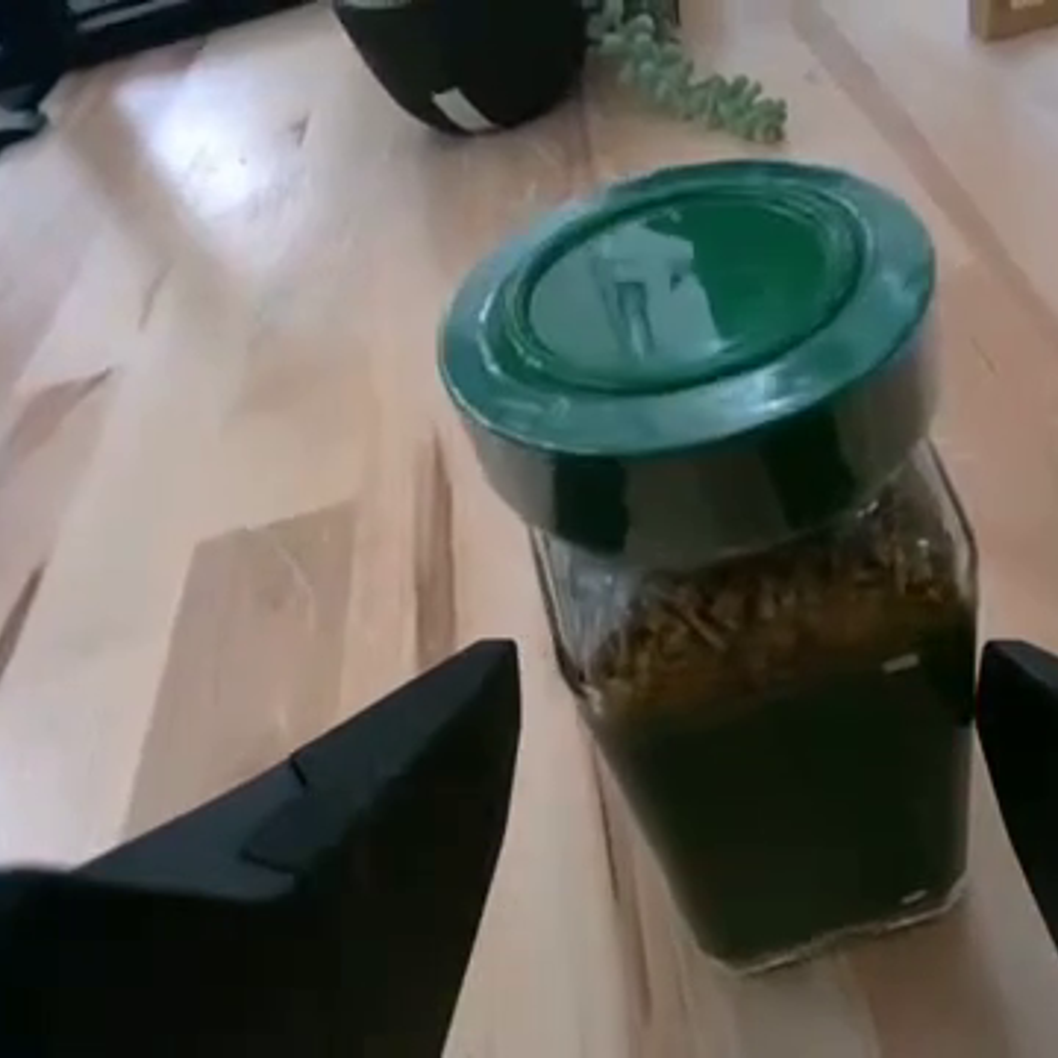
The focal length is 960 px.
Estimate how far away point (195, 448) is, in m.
0.270
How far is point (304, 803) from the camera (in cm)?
6.7
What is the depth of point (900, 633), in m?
0.090
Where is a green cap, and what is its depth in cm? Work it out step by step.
Position in the image: (686, 371)
Edges: (472, 432), (930, 291)
Apparent span = sqrt((930 - 472)^2 + (432 - 291)^2) = 479 px
Physical span ≈ 3.8 cm
Depth = focal length * physical span / apparent span = 960 * 3.8 / 479 = 7.6 cm
